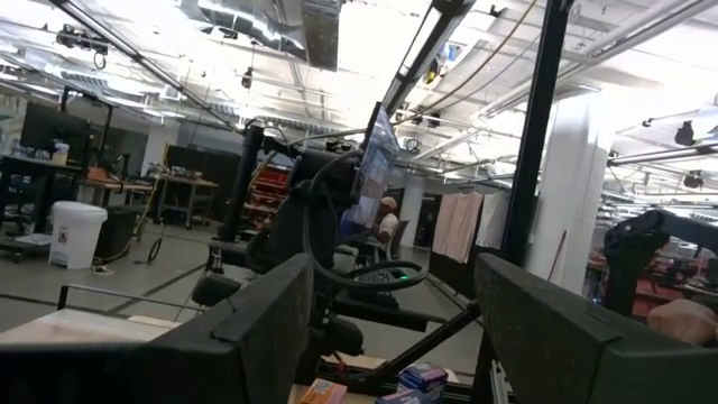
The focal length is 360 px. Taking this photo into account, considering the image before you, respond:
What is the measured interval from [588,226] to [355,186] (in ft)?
14.91

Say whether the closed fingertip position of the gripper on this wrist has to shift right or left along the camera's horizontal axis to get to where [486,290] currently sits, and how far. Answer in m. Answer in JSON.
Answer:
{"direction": "right", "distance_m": 0.023}

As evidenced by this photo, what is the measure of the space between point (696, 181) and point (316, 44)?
527.3cm

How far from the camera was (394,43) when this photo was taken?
151.16 inches

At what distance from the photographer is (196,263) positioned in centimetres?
443.4

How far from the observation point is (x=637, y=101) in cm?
415.2

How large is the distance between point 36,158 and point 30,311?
1734 millimetres

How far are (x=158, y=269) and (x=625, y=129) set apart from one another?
19.270 feet

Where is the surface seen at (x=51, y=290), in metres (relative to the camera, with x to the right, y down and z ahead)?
(-2.504, 0.682, 2.892)

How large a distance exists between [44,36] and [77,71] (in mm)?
483

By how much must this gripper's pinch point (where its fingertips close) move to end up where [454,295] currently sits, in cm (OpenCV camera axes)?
(140.6, 136.0, 543.4)

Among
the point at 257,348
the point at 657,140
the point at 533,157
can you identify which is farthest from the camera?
the point at 657,140

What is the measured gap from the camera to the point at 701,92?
12.519 ft

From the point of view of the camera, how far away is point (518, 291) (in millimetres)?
81

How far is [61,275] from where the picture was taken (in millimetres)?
3216

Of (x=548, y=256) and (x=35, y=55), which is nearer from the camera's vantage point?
(x=548, y=256)

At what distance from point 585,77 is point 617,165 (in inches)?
77.04

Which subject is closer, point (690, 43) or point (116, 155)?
point (690, 43)

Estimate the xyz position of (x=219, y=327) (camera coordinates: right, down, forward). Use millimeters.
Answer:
(-25, 21, 64)

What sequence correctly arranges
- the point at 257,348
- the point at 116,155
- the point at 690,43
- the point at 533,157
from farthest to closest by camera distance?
the point at 116,155, the point at 690,43, the point at 533,157, the point at 257,348

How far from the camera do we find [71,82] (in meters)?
4.89

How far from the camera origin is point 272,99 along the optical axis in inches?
212.10

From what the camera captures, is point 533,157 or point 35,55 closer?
point 533,157

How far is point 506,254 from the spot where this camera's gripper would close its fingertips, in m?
0.67

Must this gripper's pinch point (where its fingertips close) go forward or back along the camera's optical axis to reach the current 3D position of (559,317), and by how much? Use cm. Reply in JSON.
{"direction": "back", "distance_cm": 4.2}

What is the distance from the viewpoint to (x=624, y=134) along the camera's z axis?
4720mm

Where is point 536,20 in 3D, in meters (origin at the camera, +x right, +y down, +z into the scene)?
(1.539, -1.626, 3.172)
